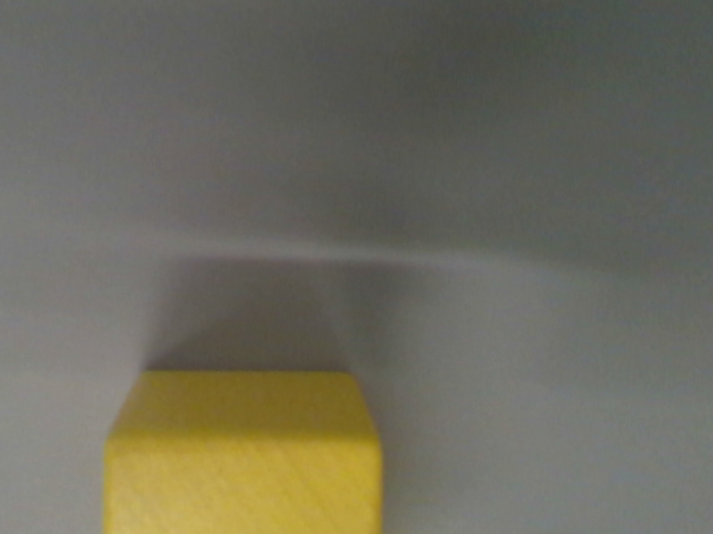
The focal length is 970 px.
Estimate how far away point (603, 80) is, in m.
0.191
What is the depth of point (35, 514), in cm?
20.4
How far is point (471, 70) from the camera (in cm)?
19.2
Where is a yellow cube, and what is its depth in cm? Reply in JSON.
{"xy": [246, 474], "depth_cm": 15.5}
